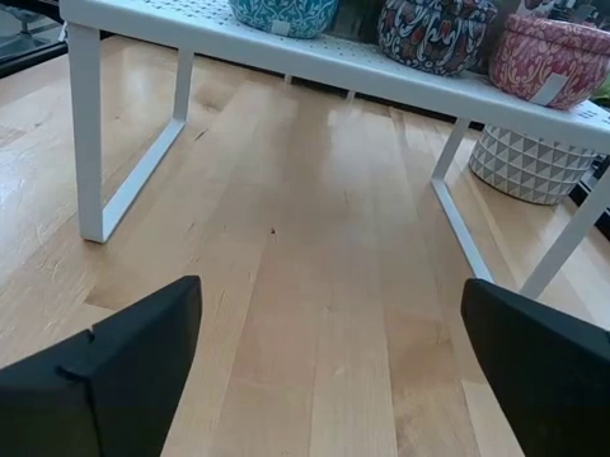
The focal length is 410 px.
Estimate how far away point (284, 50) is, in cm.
20.0
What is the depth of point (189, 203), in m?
0.345
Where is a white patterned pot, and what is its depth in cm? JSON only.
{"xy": [533, 166], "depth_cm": 47.9}
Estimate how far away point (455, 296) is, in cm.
32.6
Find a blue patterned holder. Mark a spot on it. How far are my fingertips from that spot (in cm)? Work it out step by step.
Where the fingertips would meet: pixel (337, 298), depth ≈ 10.9 cm
Blue patterned holder: pixel (292, 23), depth ≈ 21.1 cm
Forward = object depth − fingertip depth = 21.1 − 10.9 = 10.2 cm
Right of the fingertips ≈ -1.3 cm
Down from the fingertips ≈ -12.4 cm
Total distance = √(forward² + right² + down²) = √(10.2² + (-1.3)² + (-12.4)²) = 16.1 cm
